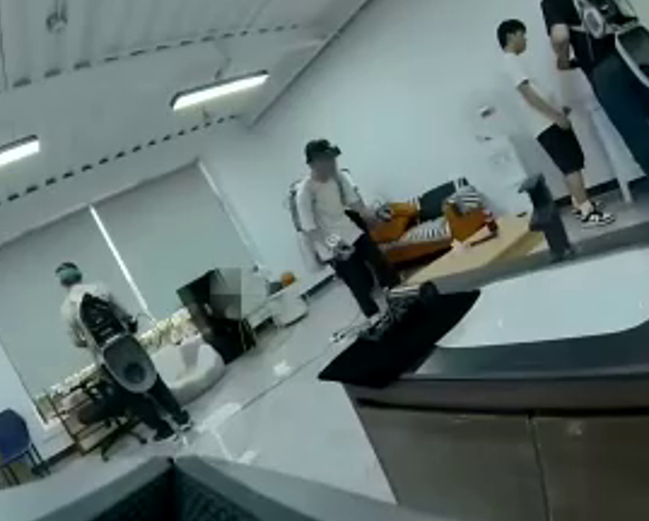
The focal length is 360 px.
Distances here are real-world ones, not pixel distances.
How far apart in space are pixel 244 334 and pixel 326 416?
2.28m

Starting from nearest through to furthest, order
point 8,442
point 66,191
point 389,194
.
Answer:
point 8,442
point 66,191
point 389,194

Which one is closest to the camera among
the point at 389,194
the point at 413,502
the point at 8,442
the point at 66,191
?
the point at 413,502

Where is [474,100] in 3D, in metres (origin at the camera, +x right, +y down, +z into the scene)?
(1.561, -1.559, 3.683)

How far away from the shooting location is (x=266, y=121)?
5383mm

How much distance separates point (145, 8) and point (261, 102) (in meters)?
3.12

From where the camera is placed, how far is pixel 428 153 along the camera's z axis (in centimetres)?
425.4

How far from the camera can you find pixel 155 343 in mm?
4073

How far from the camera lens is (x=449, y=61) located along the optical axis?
3.64 meters

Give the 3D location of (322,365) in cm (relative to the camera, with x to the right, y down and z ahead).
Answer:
(0.6, 83.2, 292.6)

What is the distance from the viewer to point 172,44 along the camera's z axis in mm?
2676

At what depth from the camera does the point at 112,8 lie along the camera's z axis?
1851 mm

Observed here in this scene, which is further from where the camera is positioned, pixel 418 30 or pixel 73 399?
pixel 418 30

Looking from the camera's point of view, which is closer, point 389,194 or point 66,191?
point 66,191

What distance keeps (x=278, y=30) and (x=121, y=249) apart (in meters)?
3.19

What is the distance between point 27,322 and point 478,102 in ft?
17.64

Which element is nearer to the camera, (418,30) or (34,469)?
(34,469)

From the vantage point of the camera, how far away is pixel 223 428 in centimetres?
252.0

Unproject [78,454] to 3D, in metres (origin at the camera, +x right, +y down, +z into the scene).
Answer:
(-2.387, 2.080, 2.843)

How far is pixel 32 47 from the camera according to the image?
160.4 centimetres

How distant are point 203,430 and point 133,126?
11.081 ft

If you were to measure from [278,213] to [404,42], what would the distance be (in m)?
2.87

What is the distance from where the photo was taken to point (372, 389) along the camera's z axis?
0.77 metres
